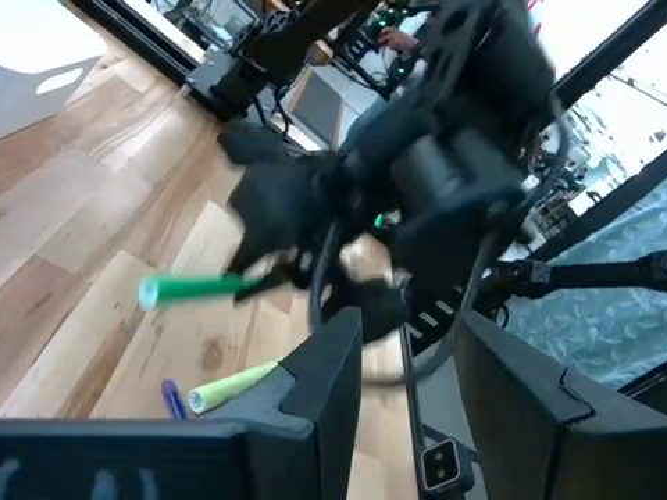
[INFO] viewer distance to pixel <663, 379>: 74 inches
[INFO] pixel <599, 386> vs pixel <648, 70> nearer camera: pixel <599, 386>
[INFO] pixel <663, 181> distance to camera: 92 inches
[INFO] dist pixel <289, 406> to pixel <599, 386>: 2 inches
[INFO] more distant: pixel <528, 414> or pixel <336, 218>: pixel <336, 218>
